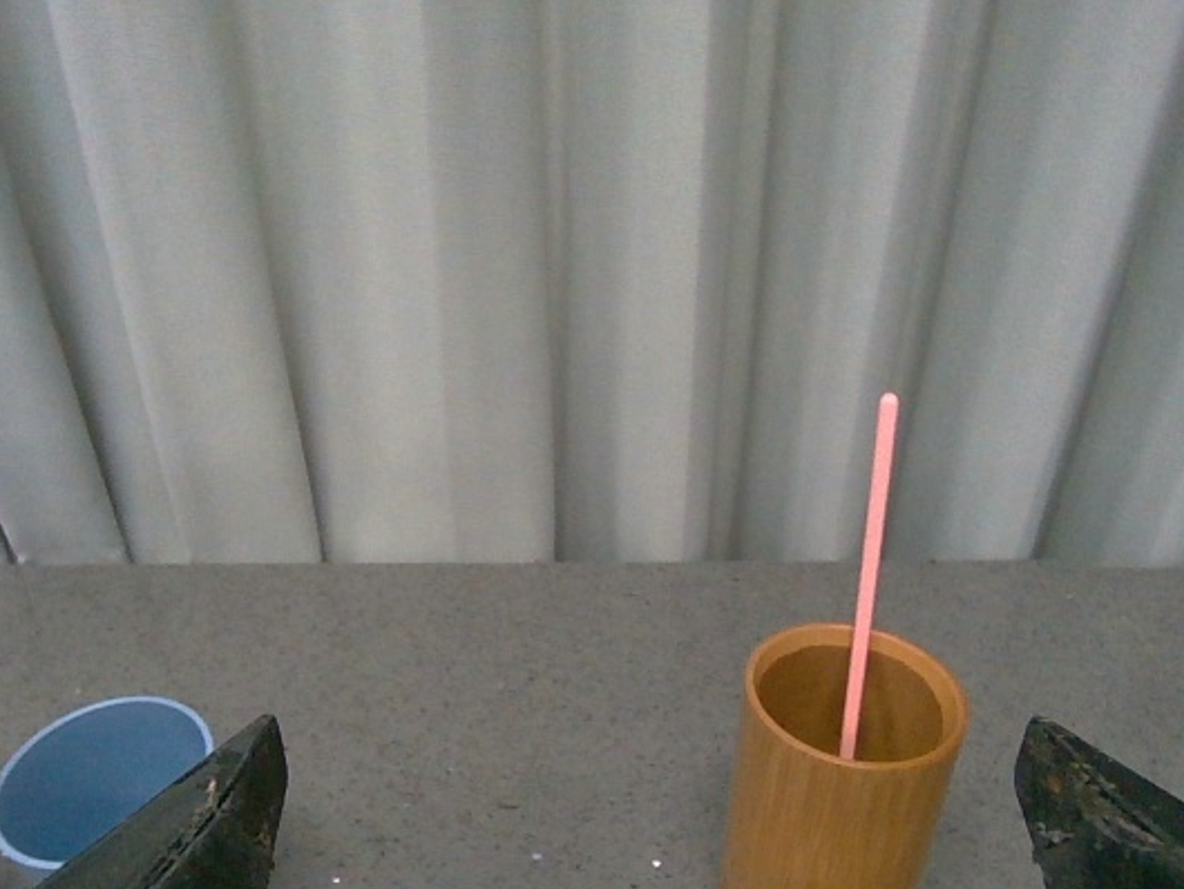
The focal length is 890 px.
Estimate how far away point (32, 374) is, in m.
0.57
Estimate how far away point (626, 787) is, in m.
0.46
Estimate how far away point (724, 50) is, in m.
0.49
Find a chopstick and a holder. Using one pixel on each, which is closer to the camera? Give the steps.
Chopstick: at (870, 572), depth ≈ 35.5 cm
Holder: at (843, 838), depth ≈ 32.0 cm
Depths: 32.0 < 35.5
Closer to the camera: holder
